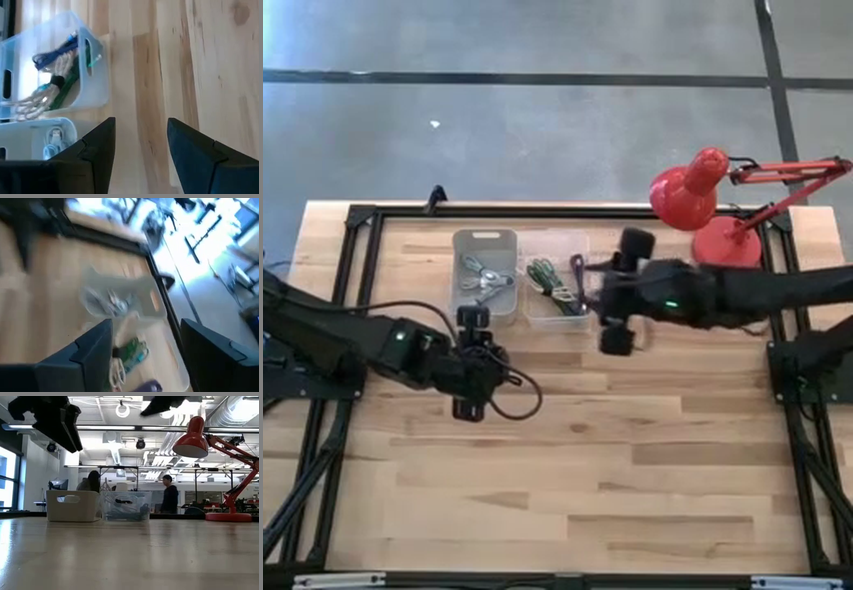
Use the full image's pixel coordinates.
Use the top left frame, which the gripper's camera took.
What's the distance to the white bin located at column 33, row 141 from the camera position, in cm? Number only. 35.0
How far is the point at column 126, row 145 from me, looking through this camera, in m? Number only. 0.272
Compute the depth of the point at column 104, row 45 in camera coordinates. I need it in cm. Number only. 31.5
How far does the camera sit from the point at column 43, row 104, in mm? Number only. 260
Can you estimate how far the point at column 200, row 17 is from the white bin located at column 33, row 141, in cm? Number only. 37.5
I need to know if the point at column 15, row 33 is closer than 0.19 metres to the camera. no
